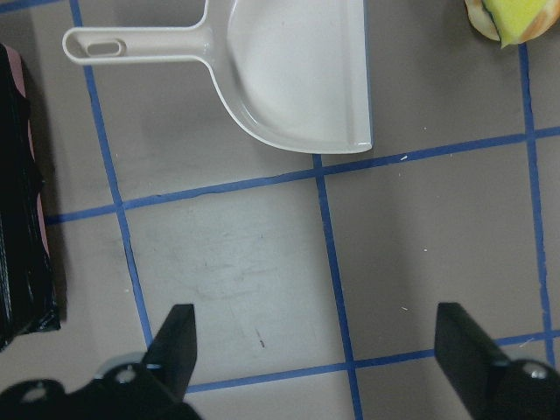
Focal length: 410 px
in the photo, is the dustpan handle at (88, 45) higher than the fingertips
yes
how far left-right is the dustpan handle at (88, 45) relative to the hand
20.1 cm to the left
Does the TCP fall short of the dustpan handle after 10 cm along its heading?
yes
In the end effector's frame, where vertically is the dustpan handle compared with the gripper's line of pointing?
14.1 cm up
